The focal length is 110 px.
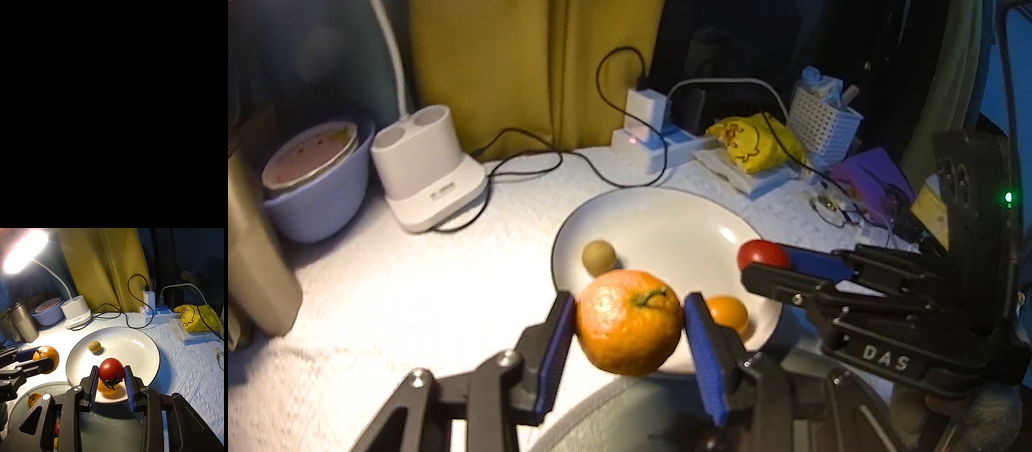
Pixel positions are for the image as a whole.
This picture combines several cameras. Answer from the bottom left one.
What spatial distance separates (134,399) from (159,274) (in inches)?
14.62

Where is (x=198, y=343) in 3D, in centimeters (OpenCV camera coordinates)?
(21.5, 0.9, 19.9)

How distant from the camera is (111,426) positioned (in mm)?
118

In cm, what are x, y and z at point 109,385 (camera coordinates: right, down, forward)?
(-0.3, 4.9, 10.8)

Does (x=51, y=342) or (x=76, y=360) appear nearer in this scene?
(x=76, y=360)

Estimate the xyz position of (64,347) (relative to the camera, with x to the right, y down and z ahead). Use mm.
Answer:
(-132, 22, 277)

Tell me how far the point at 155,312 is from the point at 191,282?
221 mm

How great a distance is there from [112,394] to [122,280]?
30.3 cm

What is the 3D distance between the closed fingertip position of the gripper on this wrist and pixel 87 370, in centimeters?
9.3

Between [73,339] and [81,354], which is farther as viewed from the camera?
[73,339]

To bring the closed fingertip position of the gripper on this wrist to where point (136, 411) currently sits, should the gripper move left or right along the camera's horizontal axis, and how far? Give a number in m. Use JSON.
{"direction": "right", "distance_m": 0.018}

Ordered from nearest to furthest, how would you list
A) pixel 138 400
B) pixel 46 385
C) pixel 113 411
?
pixel 138 400, pixel 113 411, pixel 46 385

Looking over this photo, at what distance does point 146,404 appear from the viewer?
6.4 cm

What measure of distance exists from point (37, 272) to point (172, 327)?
1.947 feet

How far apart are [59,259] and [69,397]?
0.408 meters

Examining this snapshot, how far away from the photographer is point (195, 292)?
26.3cm

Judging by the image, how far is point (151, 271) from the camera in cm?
29.3

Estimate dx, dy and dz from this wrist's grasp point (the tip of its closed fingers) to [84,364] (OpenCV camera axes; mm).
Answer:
(-59, 14, 87)

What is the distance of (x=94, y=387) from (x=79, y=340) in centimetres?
22.4

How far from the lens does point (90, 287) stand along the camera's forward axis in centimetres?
32.8

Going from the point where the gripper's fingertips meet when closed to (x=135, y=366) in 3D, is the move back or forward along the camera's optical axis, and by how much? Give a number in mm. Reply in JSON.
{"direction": "forward", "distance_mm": 62}

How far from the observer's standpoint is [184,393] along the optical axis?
132 mm

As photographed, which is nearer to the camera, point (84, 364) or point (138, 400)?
point (138, 400)

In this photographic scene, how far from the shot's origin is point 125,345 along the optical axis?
0.235 meters

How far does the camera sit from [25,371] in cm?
8.4

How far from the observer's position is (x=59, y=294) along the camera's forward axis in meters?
0.412

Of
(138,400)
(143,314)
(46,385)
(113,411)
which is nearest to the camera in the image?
(138,400)
